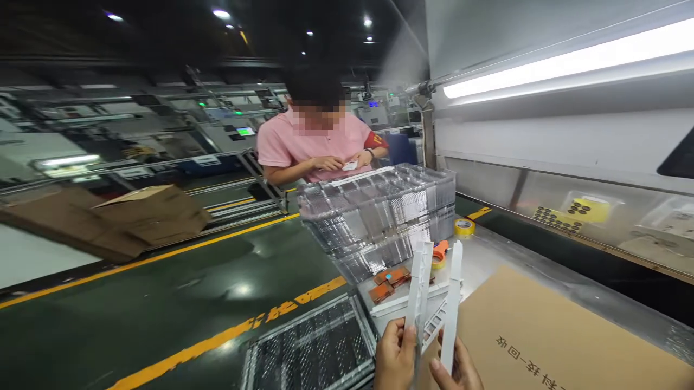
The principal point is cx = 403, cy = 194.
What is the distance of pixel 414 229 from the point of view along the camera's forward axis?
693 millimetres

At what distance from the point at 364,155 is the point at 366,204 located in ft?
1.222

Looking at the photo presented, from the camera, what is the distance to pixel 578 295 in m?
0.595

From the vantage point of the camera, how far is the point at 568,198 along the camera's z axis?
1.787 feet

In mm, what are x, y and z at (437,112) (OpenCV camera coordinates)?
(159, -507, 801)

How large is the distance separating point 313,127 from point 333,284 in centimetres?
158.0

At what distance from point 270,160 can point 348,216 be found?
508mm

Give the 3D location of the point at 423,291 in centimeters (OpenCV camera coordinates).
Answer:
(4.1, 26.4, 35.3)

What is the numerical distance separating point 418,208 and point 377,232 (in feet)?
0.606

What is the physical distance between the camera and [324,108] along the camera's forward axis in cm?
59.8

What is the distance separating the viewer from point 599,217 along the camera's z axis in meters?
0.494

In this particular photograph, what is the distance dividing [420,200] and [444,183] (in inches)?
5.15

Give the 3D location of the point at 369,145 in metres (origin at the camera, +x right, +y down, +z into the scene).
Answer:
(-0.178, -0.348, 0.915)

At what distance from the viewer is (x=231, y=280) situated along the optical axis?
1.853m

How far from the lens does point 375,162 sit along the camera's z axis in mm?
2911

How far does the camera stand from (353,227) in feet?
1.801

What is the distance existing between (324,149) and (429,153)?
20.50 inches

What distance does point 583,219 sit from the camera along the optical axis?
0.539 metres
